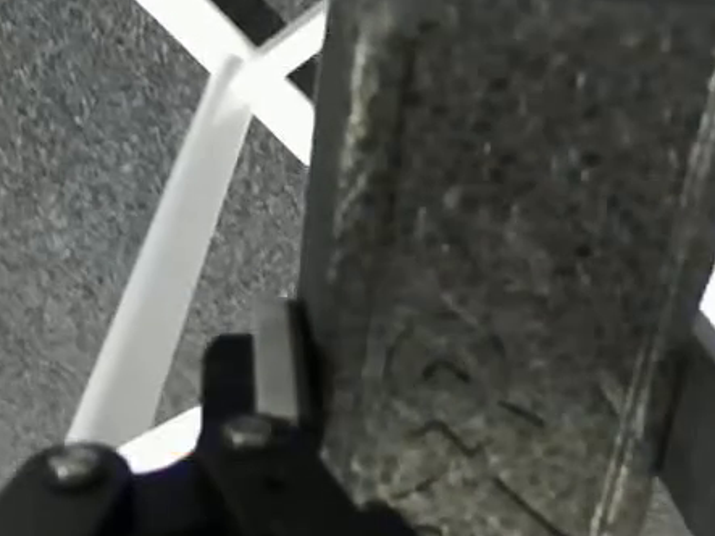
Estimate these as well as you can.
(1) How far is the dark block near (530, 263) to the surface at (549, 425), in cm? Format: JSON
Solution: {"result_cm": 2.4}
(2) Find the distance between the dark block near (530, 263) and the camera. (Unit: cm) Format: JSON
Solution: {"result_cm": 14.5}
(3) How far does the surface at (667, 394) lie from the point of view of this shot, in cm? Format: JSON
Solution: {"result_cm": 15.4}
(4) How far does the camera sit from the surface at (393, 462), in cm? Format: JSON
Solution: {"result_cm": 15.3}
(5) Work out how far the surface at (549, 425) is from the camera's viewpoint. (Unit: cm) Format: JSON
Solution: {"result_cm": 15.4}
